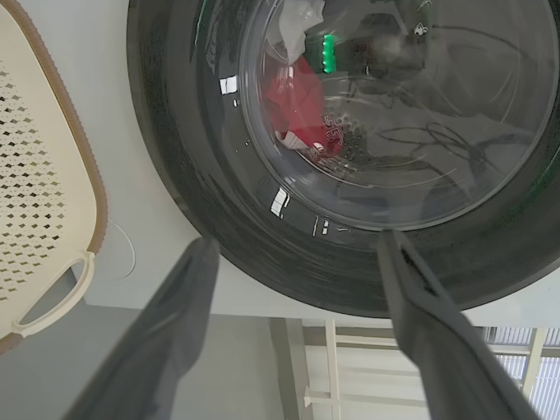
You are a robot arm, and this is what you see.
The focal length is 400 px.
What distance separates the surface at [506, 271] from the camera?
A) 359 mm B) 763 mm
A) 359 mm
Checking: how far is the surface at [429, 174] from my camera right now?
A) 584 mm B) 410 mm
B) 410 mm
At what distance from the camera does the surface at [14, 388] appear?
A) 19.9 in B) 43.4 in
A) 19.9 in
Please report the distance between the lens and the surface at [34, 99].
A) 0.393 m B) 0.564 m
A) 0.393 m
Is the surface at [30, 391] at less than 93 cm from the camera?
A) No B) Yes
B) Yes
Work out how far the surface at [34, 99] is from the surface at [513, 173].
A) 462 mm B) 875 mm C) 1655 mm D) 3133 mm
A) 462 mm
